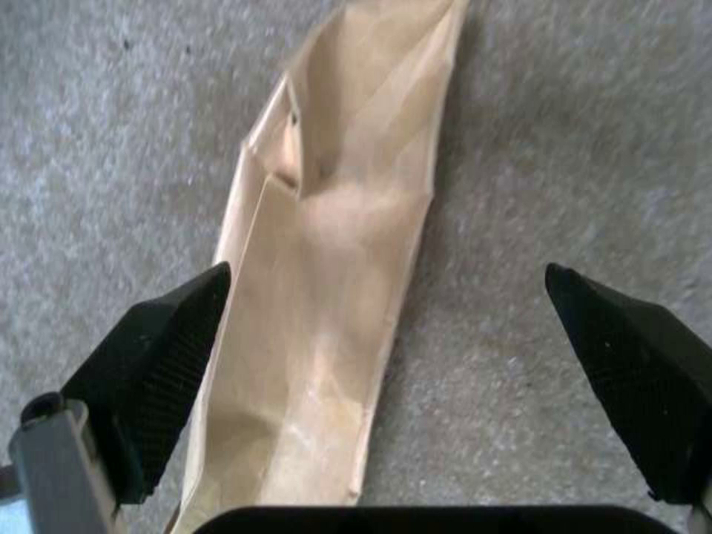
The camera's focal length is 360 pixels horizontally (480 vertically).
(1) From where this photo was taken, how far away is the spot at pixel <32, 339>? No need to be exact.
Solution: 21 cm
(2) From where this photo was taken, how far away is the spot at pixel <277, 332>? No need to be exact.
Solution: 17 cm
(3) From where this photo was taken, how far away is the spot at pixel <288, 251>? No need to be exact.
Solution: 17 cm
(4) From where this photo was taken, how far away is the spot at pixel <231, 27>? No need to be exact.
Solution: 18 cm
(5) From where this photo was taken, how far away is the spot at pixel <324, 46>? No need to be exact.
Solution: 16 cm
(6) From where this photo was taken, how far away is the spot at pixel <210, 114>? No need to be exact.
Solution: 19 cm
